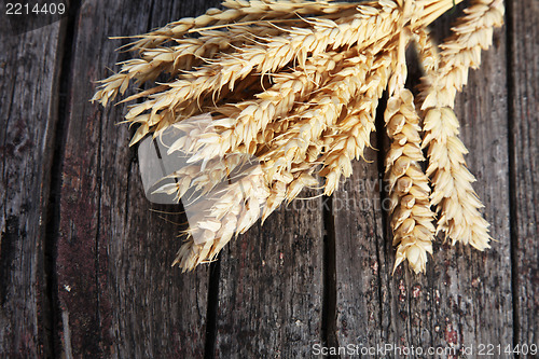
[request] Could a parallel gripper set to 2.7 cm close around the wheat spikelet located at column 408, row 183?
[reply] yes
[request] What would a ruler say the wheat spikelet located at column 408, row 183 is, lengthwise, in cm? No need to be exact. Tell me briefly.
[reply] Roughly 8 cm at its longest.
